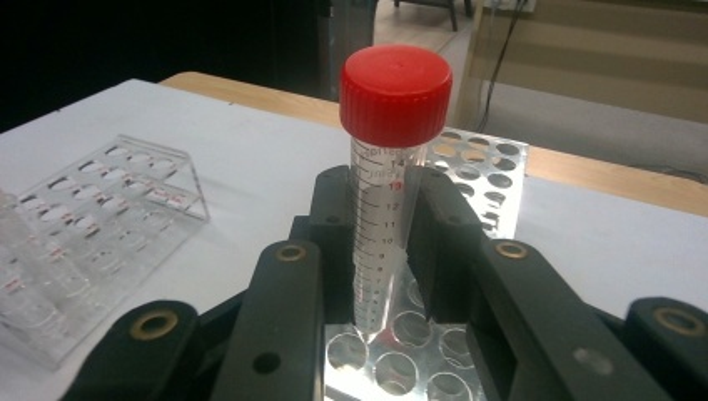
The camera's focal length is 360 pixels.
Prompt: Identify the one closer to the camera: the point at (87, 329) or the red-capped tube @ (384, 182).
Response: The red-capped tube @ (384, 182)

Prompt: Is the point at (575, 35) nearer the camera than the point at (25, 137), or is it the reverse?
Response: The point at (25, 137)

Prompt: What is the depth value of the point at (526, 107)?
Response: Roughly 207.1 cm

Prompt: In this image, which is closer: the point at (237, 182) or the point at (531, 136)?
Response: The point at (237, 182)

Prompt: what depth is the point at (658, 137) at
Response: Roughly 183.6 cm

